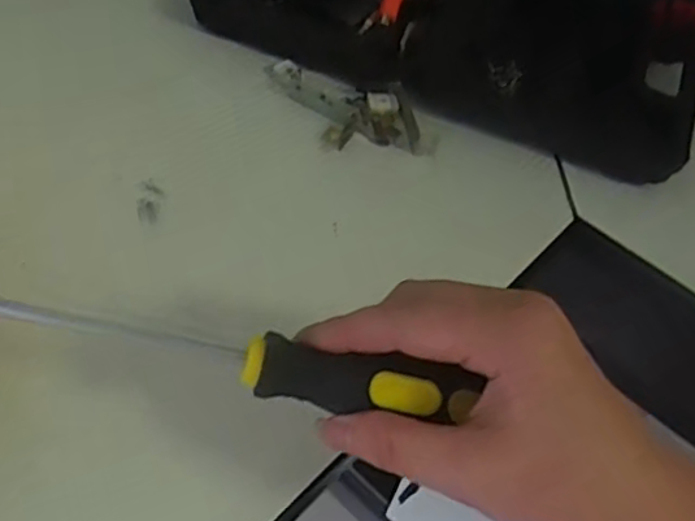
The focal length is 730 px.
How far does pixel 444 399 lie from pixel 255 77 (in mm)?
291

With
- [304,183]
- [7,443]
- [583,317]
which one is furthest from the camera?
[583,317]

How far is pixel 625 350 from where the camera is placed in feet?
1.61

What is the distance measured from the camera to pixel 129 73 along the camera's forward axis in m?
0.46

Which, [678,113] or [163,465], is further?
[678,113]

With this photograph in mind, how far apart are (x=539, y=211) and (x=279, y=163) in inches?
6.22

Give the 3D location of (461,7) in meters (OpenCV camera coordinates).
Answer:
(0.084, -0.186, 0.525)

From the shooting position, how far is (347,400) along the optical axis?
25.9 centimetres

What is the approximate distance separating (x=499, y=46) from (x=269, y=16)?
0.535 ft

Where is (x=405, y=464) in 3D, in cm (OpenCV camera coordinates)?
(1.9, 6.6, 24.2)

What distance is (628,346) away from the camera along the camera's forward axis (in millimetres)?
487

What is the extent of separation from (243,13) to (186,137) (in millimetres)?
111

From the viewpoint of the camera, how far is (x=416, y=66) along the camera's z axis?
1.669 ft

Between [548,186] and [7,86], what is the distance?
339mm

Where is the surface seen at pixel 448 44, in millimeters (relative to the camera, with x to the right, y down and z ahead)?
(72, -154, 515)

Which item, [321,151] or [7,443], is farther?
[321,151]

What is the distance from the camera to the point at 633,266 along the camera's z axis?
433 millimetres

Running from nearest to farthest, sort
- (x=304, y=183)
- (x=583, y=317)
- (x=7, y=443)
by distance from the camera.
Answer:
(x=7, y=443) < (x=304, y=183) < (x=583, y=317)

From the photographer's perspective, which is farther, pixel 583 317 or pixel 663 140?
pixel 583 317

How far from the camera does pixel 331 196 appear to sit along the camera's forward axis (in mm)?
422

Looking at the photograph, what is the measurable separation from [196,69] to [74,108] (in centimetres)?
8.2

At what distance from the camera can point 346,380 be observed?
0.853 ft

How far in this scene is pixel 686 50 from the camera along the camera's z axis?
522mm
